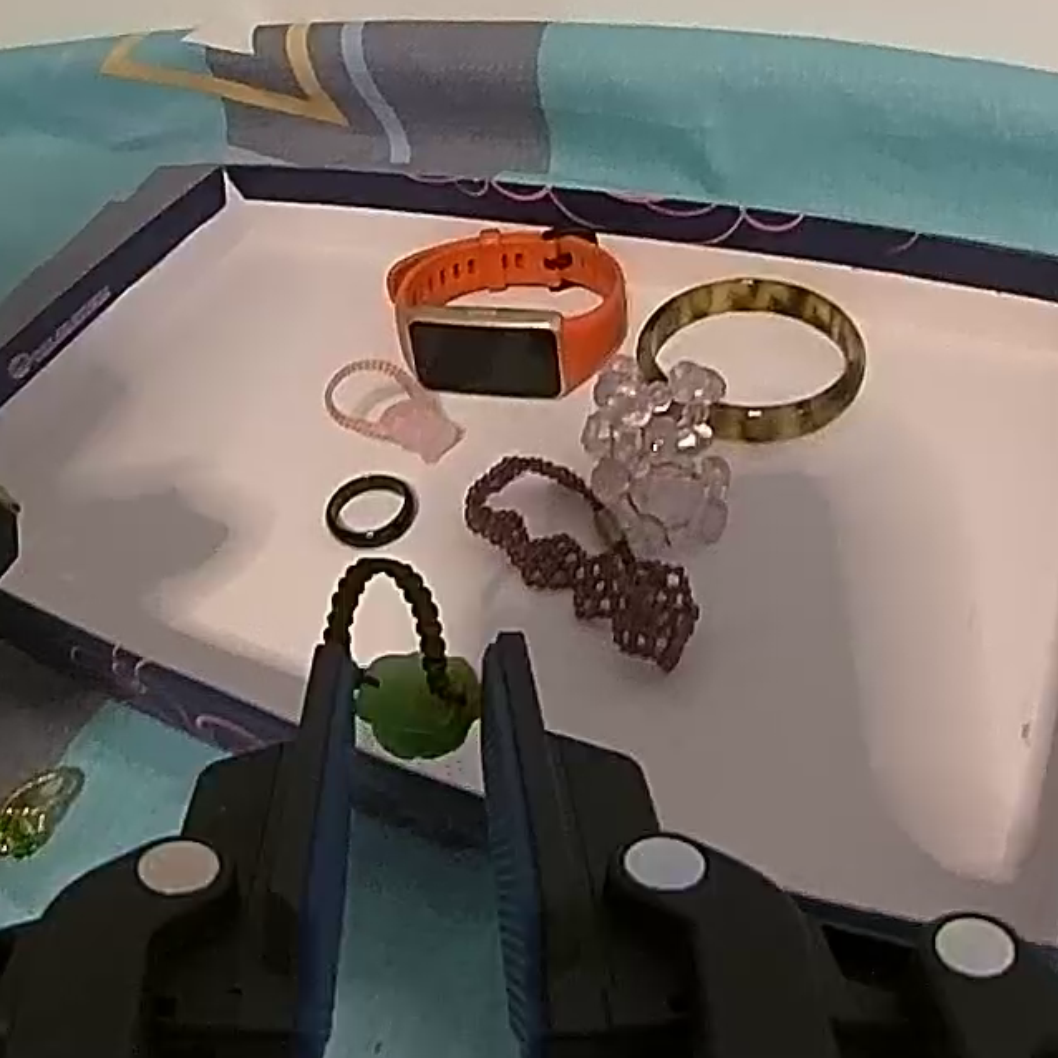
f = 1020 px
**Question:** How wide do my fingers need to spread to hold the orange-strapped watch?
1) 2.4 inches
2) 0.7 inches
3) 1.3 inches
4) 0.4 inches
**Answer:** 1)

